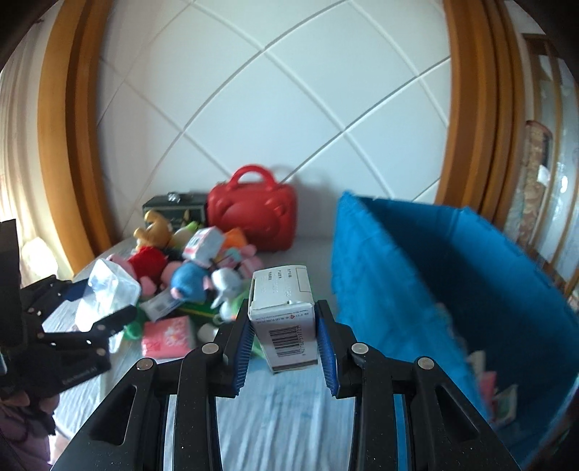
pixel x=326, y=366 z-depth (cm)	8.0
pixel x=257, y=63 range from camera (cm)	57.9
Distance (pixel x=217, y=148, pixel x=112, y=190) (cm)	57.1
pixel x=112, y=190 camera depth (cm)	79.1
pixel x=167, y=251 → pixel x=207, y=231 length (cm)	16.9
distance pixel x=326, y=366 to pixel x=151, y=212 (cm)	65.6
